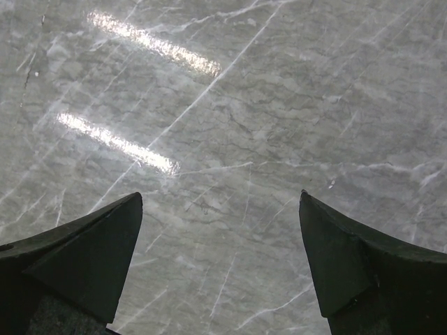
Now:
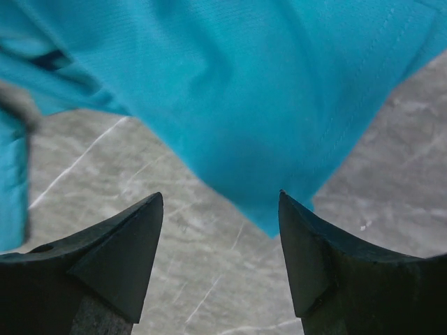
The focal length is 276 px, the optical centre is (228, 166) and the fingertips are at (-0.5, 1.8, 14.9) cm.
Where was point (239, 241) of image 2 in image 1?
[247, 215]
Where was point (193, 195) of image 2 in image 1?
[211, 180]
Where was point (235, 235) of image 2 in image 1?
[243, 209]
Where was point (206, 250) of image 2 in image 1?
[223, 228]
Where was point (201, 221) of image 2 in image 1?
[218, 201]
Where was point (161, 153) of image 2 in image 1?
[189, 151]
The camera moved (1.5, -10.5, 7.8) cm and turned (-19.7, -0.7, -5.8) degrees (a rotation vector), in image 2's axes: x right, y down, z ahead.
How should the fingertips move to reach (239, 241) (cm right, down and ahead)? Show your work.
Same point in image 1: (247, 215)
Lens distortion: small
Corrected for the turn = (247, 215) rotated by (19.7, 0.7, 5.8) degrees = (250, 121)
Disparity in y = 121 − 241 = -120 px
Pixels from centre = 121 − 166 = -45 px
Depth = (focal length × move down − pixels from centre × move ahead) / disparity = (276 × (-10.5) − (-45) × 7.8) / (-120) = (-2898 − (-351)) / (-120) = -2547 / (-120) = 21.2 cm
Right of the camera = (x − centre x) × depth / focal length = (239 − 228) × 21.2 / 276 = 0.8 cm
Down from the camera = (y − centre y) × depth / focal length = (241 − 166) × 21.2 / 276 = 5.8 cm
From the fingertips = (right, down, depth) − fingertips = (0.8, 5.8, 21.2) − (-0.5, 1.8, 14.9) = (1.3, 4.0, 6.3) cm
Between the fingers? no
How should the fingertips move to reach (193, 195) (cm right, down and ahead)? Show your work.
Same point in image 1: (211, 180)
Lens distortion: small
Corrected for the turn = (211, 180) rotated by (19.7, 0.7, 5.8) degrees = (217, 81)
Disparity in y = 81 − 195 = -114 px
Pixels from centre = 81 − 166 = -85 px
Depth = (focal length × move down − pixels from centre × move ahead) / disparity = (276 × (-10.5) − (-85) × 7.8) / (-114) = (-2898 − (-663)) / (-114) = -2235 / (-114) = 19.6 cm
Right of the camera = (x − centre x) × depth / focal length = (193 − 228) × 19.6 / 276 = -2.5 cm
Down from the camera = (y − centre y) × depth / focal length = (195 − 166) × 19.6 / 276 = 2.1 cm
From the fingertips = (right, down, depth) − fingertips = (-2.5, 2.1, 19.6) − (-0.5, 1.8, 14.9) = (-2.0, 0.3, 4.7) cm
Between the fingers? no
